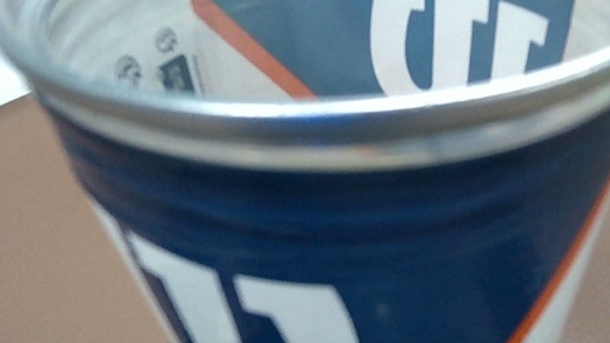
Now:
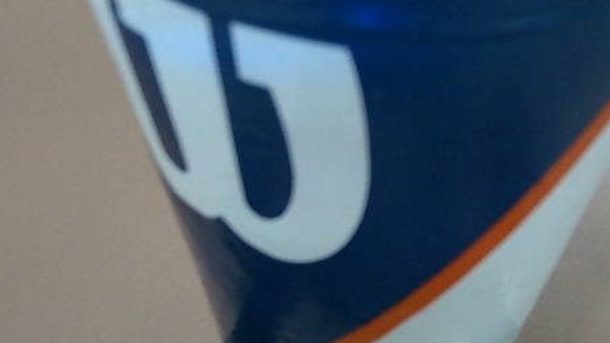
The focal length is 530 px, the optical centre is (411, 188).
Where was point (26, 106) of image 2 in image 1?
[72, 216]
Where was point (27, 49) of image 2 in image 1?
hidden
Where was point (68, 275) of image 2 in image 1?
out of view
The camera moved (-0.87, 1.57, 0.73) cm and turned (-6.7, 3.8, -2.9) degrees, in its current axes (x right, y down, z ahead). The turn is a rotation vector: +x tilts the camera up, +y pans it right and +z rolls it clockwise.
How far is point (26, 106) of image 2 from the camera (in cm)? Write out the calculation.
Match in image 1: (72, 216)
Lens distortion: small
Without the rotation = (72, 216) rotated by (6.7, -3.8, 2.9) degrees = (20, 135)
Parallax in y = 135 - 106 = 29 px
Pixels from centre = 135 - 188 = -53 px
Depth = (focal length * move down - pixels from centre * move ahead) / parallax = (530 * 1.57 - (-53) * 0.73) / 29 = (832.1 - (-38.69)) / 29 = 870.79 / 29 = 30.0 cm
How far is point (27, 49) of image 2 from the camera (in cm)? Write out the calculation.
Match in image 1: hidden, so can't triangulate
Depth by eye ≈ 32.8 cm
